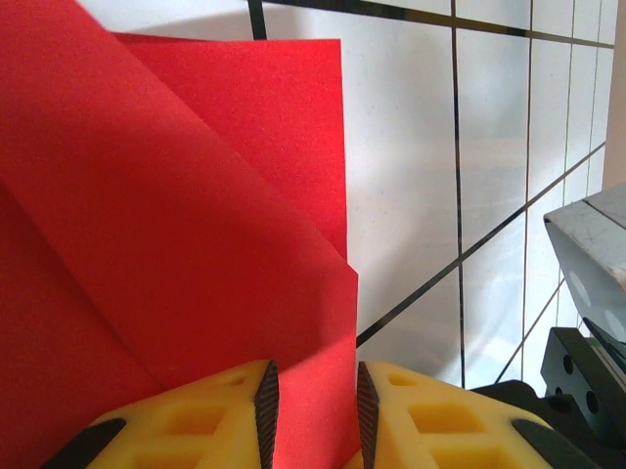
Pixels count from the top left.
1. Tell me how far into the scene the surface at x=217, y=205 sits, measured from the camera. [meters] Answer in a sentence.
Relative to the camera, the surface at x=217, y=205 sits at a depth of 0.080 meters.
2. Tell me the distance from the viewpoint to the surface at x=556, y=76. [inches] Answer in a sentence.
The range from the camera to the surface at x=556, y=76 is 10.4 inches.
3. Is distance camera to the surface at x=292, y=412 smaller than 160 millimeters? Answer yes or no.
Yes
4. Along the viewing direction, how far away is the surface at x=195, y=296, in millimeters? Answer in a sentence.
The surface at x=195, y=296 is at a depth of 79 millimeters.
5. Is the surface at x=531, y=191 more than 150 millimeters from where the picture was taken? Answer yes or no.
Yes
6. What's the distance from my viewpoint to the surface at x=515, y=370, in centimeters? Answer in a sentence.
The distance between the lens and the surface at x=515, y=370 is 27.0 centimeters.
